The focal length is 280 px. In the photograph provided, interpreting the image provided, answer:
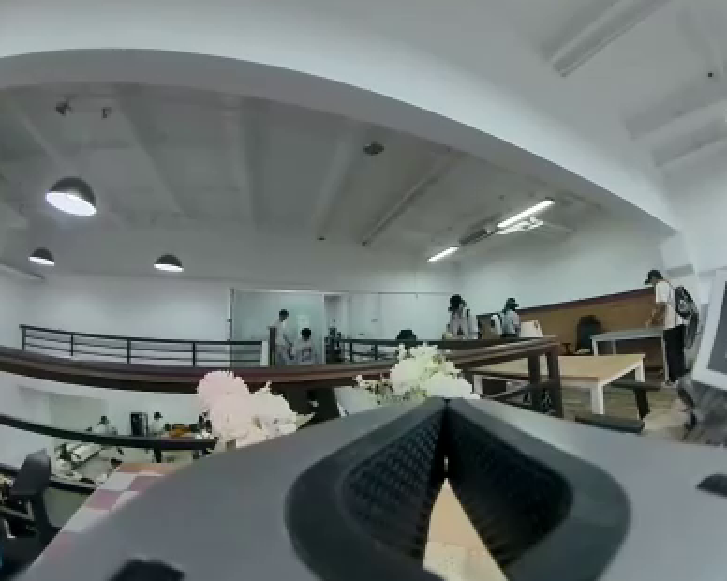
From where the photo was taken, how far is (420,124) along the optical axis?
129.4 centimetres

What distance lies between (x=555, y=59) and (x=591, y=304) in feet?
13.010

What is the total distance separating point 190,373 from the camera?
31.86 inches

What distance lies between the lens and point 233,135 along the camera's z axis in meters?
2.963

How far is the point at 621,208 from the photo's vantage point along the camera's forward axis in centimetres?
199.0

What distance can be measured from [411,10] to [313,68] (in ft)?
3.208

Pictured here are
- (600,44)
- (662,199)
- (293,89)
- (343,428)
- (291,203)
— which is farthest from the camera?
(291,203)

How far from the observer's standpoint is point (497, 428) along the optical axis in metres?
0.078

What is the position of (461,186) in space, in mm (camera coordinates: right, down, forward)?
(1382, -1512, 3730)

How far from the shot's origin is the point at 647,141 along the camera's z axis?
215.2 cm

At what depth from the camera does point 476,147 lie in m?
1.426

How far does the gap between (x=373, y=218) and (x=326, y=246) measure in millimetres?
1239

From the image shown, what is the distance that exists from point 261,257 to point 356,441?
556.5 centimetres

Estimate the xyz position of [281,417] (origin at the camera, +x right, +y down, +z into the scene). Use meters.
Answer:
(-0.101, 0.150, 0.334)

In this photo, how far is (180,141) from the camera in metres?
2.955

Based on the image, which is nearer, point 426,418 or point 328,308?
point 426,418

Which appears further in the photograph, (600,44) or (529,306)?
(529,306)

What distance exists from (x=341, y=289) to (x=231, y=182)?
9.043 ft

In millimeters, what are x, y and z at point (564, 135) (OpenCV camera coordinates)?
(1487, -1187, 1598)

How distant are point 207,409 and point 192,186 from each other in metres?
4.622

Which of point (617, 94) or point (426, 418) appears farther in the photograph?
point (617, 94)

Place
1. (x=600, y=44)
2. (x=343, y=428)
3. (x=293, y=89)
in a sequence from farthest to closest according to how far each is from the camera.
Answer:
(x=600, y=44) → (x=293, y=89) → (x=343, y=428)

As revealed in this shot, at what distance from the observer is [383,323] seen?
5.657 m
